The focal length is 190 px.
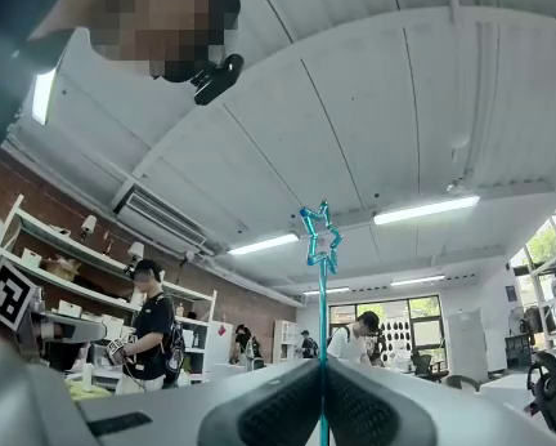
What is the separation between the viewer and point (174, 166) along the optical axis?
2359mm

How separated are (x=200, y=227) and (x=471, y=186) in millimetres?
3986

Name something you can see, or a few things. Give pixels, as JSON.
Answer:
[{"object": "star stick", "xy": [324, 311]}]

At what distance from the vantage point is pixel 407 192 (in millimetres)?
2067

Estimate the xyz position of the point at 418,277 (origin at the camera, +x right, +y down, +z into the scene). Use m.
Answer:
(3.232, 1.183, 3.604)

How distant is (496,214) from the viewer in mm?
1819

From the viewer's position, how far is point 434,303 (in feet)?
13.574

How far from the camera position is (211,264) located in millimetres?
3830

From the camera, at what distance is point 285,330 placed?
517.9 cm

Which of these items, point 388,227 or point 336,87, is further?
point 388,227

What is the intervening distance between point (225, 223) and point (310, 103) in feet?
7.357

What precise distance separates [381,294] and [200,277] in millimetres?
4916

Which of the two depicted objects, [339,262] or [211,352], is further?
[339,262]

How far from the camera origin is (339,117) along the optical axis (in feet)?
5.241

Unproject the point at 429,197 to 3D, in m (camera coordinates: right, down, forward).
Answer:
(1.858, -0.400, 2.009)

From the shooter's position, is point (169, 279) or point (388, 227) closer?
point (388, 227)

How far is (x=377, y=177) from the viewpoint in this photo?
2.005 metres

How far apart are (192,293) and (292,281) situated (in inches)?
100.53
